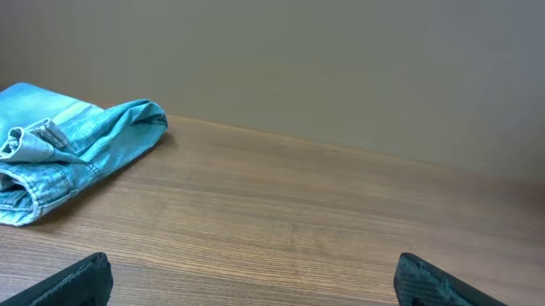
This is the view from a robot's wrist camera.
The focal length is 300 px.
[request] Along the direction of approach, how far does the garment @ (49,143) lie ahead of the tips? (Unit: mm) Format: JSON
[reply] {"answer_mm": 216}
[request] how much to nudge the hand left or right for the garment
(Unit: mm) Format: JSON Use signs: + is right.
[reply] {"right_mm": -220}
